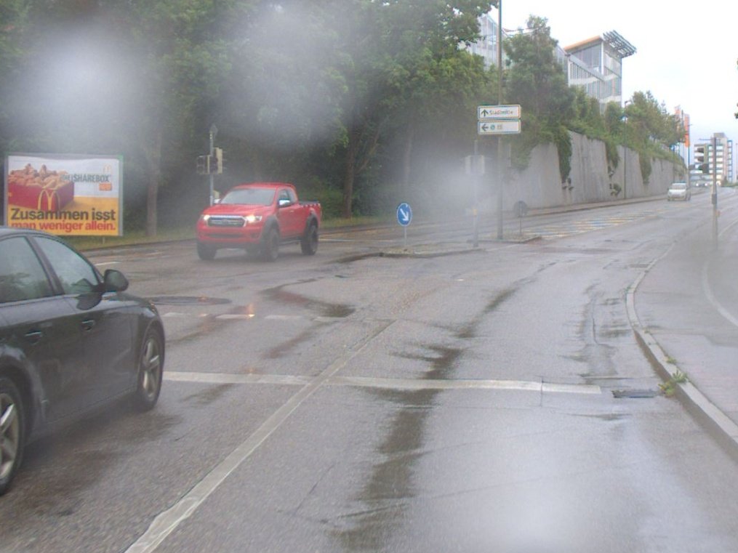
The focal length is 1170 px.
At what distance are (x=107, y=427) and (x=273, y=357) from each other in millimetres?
4168

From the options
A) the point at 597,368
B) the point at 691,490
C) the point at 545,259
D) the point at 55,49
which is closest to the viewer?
the point at 691,490

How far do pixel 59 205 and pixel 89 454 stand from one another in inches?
1352

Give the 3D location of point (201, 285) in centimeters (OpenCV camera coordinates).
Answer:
(-330, 15, 2369)

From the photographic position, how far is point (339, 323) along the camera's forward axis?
53.6 ft

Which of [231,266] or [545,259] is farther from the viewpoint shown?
[545,259]

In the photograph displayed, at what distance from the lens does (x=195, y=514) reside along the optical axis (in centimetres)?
624

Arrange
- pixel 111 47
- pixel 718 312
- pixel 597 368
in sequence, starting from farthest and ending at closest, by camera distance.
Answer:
pixel 111 47 > pixel 718 312 > pixel 597 368

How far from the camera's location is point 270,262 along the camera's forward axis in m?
31.1

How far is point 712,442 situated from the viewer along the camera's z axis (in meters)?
8.12

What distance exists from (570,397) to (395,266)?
20470 millimetres

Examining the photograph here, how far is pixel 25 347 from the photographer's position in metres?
5.64

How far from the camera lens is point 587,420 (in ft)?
29.9

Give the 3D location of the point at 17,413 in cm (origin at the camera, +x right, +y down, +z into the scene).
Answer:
(-191, 71, 664)

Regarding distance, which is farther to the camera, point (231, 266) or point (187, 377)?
point (231, 266)

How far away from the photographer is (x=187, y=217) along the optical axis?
52.3m

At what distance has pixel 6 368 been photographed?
18.7 feet

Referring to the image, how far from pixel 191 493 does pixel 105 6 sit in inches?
1418

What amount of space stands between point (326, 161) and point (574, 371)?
158ft

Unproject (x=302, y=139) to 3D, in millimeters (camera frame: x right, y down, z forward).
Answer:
(-2562, -5015, 45232)

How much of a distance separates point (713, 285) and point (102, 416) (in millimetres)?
16401

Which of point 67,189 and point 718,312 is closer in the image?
point 718,312

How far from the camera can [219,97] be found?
45414 mm
